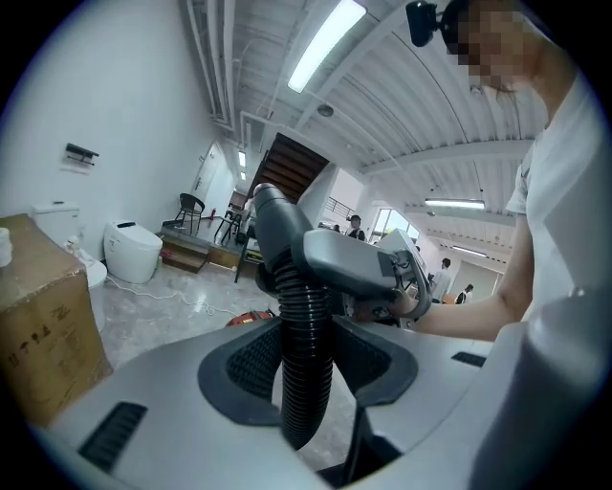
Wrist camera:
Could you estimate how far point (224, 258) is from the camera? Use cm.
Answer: roughly 226.6 centimeters
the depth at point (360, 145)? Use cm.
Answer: roughly 222.9 centimeters
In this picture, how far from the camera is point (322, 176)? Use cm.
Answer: roughly 325.1 centimeters
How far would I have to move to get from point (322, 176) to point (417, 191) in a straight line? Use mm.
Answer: roughly 2262 millimeters
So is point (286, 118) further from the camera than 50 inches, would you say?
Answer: yes
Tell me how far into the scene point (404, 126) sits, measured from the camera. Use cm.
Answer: roughly 138.1 centimeters
